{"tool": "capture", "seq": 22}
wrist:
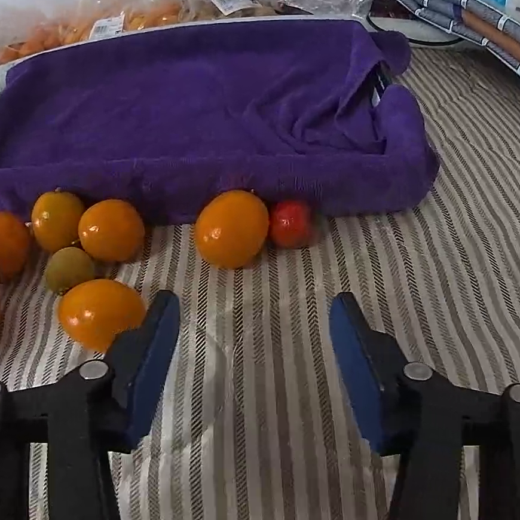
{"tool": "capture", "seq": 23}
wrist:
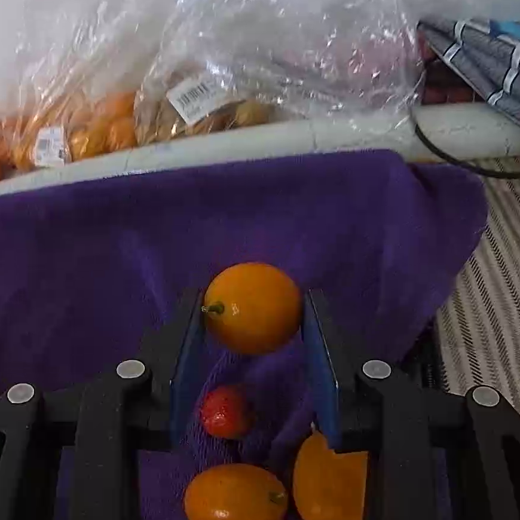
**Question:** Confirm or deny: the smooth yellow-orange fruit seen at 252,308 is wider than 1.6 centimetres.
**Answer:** Yes

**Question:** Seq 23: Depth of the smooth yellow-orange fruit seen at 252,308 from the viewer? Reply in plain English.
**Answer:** About 10.5 centimetres.

